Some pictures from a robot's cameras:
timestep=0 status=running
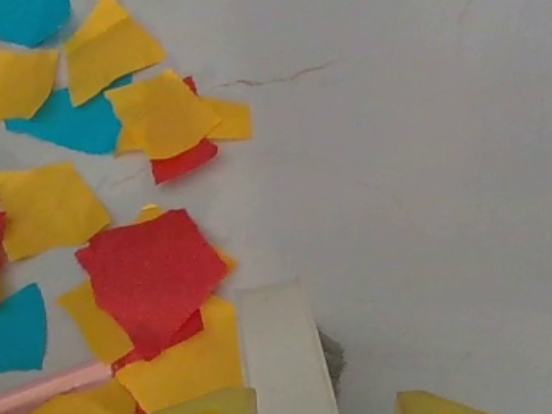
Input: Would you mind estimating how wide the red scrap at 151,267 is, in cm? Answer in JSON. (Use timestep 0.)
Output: {"value_cm": 5.2}
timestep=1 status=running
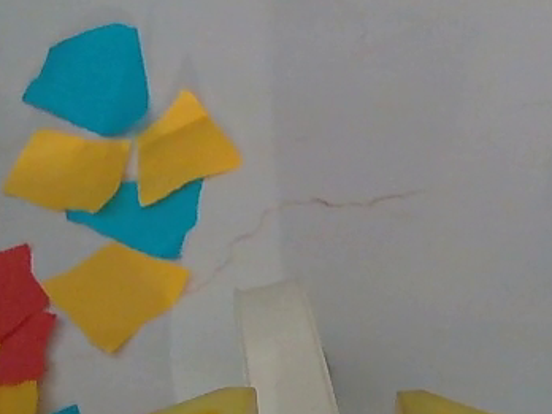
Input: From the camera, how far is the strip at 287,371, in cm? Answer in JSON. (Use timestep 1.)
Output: {"value_cm": 16.4}
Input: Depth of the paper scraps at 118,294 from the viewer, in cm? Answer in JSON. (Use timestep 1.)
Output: {"value_cm": 27.2}
